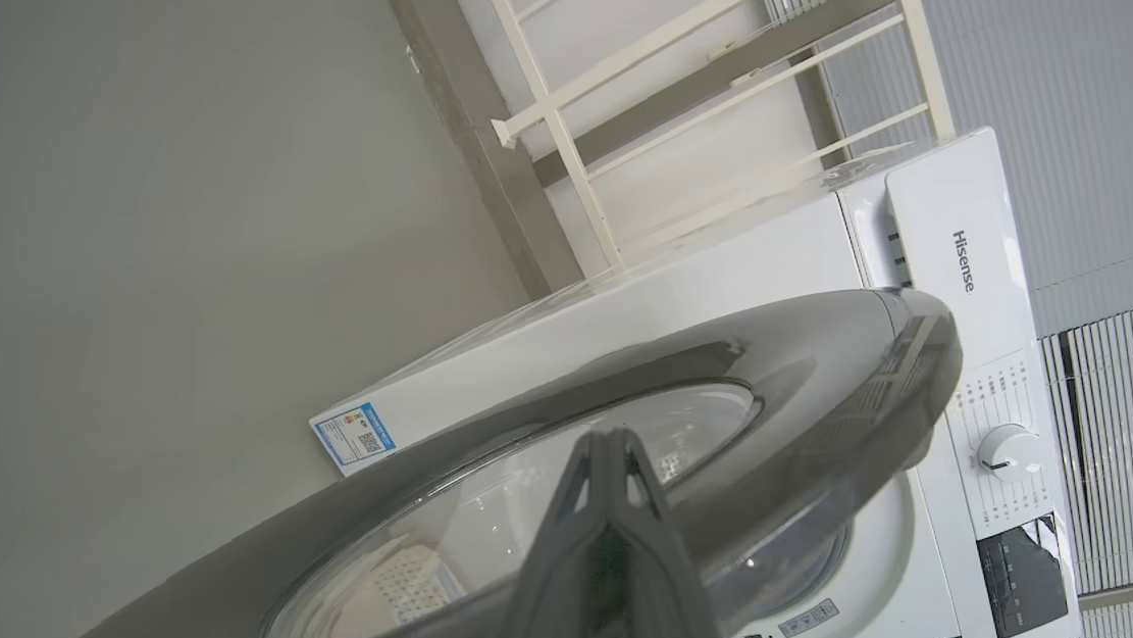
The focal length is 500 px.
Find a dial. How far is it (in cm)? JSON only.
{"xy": [1011, 452], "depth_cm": 42.4}
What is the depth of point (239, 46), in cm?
67.4
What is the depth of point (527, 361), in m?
0.53
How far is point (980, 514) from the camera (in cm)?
46.3
